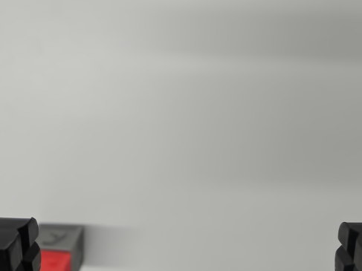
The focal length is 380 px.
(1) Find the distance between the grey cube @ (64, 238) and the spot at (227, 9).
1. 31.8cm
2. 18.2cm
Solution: 1
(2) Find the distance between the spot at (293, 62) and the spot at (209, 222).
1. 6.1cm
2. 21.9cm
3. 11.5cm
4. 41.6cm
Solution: 2
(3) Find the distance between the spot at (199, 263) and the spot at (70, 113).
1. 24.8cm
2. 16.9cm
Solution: 1
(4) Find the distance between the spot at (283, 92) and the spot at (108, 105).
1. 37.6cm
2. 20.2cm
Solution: 2
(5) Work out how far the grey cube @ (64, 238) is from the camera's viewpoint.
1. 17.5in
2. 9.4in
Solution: 1
